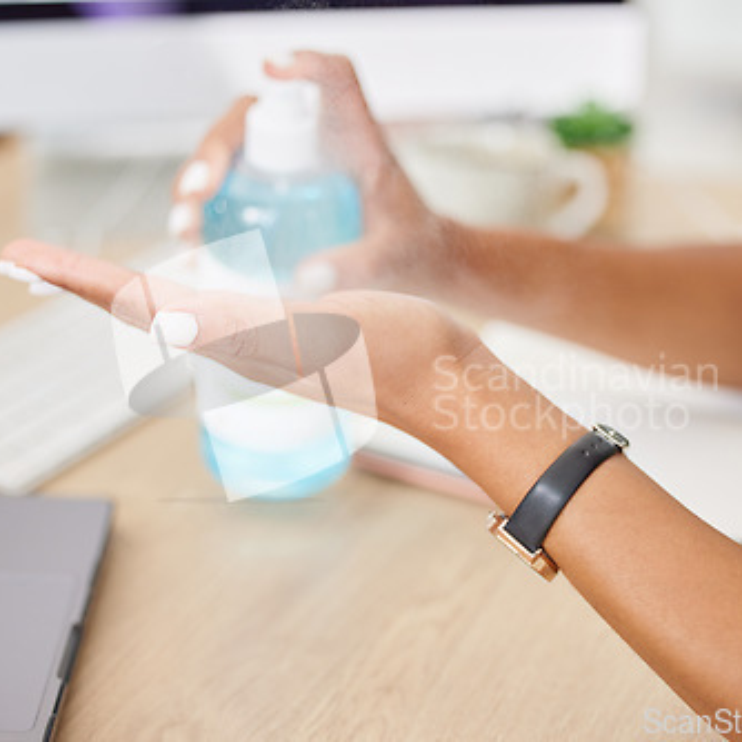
Given pixel 85,376 and the sanitizer bottle at 287,232, the farther one from the lens is pixel 85,376.
The bottle cap at 283,127 sits 28 inches from the camera.
In camera coordinates, the white mug at 505,176 has a depth of 39 inches.
